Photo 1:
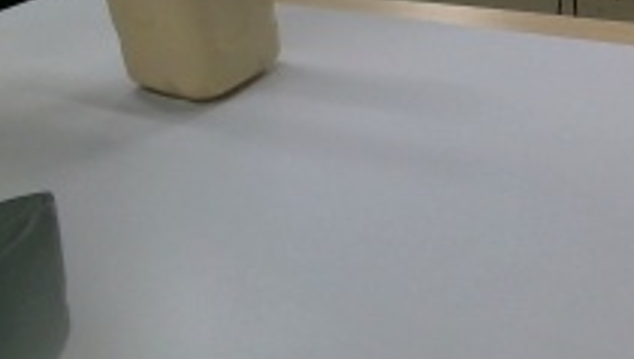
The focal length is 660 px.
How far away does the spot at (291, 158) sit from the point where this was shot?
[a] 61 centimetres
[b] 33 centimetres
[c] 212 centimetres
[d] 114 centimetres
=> b
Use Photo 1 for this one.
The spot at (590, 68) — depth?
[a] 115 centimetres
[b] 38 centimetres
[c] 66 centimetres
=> b
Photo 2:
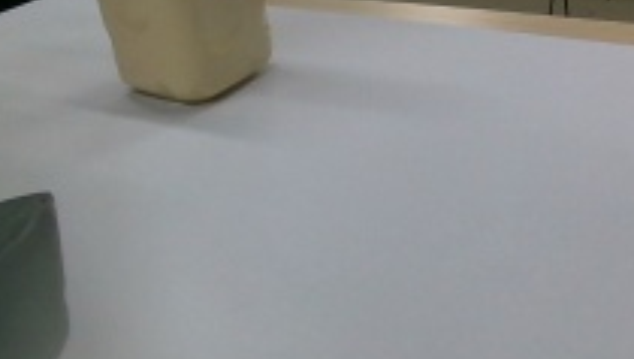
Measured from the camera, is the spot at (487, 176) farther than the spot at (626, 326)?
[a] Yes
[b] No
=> a
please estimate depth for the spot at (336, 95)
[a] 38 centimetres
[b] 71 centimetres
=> a
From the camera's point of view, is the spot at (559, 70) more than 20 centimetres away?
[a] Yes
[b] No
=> a
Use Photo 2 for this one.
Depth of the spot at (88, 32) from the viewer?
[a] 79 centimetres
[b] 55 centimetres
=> b
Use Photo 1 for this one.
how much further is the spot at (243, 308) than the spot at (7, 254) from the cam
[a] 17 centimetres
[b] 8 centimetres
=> a
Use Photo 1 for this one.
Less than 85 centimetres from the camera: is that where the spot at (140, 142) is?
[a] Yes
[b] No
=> a
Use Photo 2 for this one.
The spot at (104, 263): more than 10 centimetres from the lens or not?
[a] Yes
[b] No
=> a
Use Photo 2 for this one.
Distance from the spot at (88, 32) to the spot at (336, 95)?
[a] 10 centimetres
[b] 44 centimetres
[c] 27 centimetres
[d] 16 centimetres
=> c
